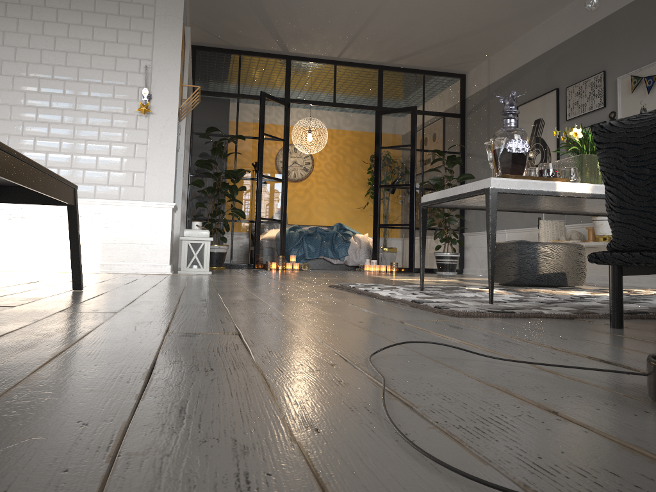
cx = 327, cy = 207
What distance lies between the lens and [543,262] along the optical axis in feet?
13.7

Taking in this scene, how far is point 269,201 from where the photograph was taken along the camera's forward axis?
7.47 metres

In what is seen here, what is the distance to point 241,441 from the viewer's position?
0.52 metres

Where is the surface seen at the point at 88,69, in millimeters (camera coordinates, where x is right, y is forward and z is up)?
(-1978, 4672, 1136)

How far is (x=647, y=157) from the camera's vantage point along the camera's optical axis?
54.6 inches

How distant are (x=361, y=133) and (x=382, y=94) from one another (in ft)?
8.89

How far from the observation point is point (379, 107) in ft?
26.9

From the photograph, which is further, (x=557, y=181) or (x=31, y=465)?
(x=557, y=181)

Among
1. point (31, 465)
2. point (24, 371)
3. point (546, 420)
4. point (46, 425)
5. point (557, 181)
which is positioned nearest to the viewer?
point (31, 465)

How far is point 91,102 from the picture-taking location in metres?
4.65

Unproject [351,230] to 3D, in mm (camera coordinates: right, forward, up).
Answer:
(365, 8852, -360)

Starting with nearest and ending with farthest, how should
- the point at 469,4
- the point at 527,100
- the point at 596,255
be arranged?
1. the point at 596,255
2. the point at 469,4
3. the point at 527,100

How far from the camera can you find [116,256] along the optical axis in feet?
15.2

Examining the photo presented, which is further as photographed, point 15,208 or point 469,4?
point 469,4

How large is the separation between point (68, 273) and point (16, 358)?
3.68 metres

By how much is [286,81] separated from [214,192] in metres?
2.03

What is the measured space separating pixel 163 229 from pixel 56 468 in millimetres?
4428

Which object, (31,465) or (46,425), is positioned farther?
(46,425)

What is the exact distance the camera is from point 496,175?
94.6 inches

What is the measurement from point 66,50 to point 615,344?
4668 millimetres

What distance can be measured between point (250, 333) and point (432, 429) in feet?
2.44

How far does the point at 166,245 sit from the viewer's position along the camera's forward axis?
4.72 meters

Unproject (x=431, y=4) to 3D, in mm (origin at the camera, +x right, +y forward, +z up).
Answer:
(1145, 6272, 2240)
